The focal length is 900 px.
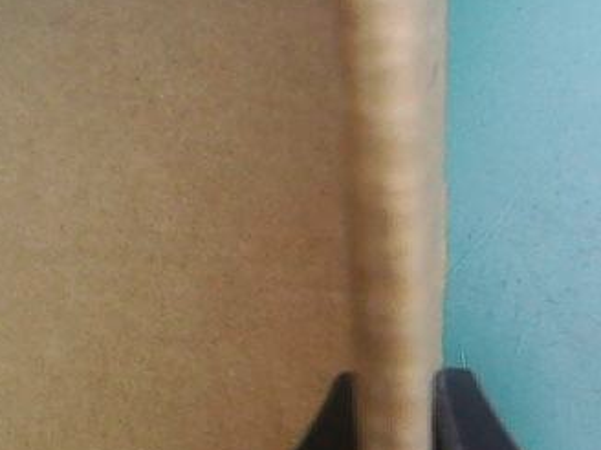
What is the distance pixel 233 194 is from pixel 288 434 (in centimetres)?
4.7

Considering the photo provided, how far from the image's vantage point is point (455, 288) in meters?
0.411

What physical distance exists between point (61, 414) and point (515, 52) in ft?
1.068

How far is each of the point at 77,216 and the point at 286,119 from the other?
0.139 feet

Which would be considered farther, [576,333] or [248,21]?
[576,333]

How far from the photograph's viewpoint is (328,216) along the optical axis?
0.516 feet

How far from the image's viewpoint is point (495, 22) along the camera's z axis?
448mm

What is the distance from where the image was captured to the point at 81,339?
0.174 meters

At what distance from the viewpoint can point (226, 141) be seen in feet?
0.520

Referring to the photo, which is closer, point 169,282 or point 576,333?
point 169,282

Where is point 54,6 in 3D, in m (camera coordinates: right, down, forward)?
(-0.041, -0.037, 0.158)

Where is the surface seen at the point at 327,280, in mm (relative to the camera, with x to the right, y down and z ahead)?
(5, 10, 161)

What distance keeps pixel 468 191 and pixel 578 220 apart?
5.3 cm

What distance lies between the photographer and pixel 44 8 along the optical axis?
158mm

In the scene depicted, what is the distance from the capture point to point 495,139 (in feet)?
1.407

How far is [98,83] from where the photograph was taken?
16.0 cm

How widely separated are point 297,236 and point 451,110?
295mm

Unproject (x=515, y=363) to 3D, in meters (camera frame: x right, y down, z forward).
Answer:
(0.095, 0.061, 0.395)

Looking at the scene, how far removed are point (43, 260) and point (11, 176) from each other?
1.6 centimetres

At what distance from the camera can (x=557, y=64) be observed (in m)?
0.433

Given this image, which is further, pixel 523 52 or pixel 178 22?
pixel 523 52
